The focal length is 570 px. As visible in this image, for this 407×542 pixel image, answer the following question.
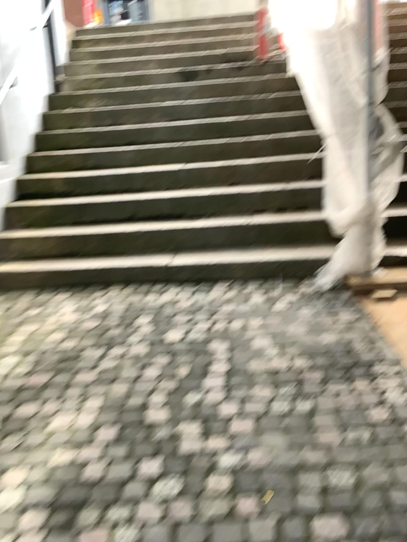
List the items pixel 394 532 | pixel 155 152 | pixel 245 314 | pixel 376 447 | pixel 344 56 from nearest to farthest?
pixel 394 532
pixel 376 447
pixel 245 314
pixel 344 56
pixel 155 152

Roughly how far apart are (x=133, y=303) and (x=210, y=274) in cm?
55

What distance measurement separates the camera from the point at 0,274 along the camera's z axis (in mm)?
3683

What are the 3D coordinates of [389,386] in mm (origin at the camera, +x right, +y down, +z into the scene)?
(754, 468, 2326)

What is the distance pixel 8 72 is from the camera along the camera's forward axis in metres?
4.28

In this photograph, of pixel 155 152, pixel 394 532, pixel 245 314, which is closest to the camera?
pixel 394 532

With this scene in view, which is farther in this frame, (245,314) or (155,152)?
(155,152)

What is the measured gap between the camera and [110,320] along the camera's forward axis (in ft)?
10.2

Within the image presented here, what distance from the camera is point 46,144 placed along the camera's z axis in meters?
4.85

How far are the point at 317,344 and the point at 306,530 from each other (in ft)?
3.53

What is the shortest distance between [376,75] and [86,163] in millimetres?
2466

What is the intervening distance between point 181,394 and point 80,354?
2.07ft

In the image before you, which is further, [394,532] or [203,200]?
[203,200]

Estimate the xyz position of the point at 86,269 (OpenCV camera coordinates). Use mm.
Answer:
(-762, -10, 3683)

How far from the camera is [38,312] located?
3.26 metres

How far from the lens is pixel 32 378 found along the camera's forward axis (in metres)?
2.61

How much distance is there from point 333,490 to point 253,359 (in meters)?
0.84

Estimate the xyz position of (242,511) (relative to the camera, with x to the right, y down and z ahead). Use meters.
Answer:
(0.12, 0.75, 1.81)

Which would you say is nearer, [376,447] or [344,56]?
[376,447]

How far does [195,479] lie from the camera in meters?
1.96

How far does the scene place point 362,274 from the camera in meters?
3.25

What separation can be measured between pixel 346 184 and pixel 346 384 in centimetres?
135

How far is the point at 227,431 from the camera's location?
2172 millimetres
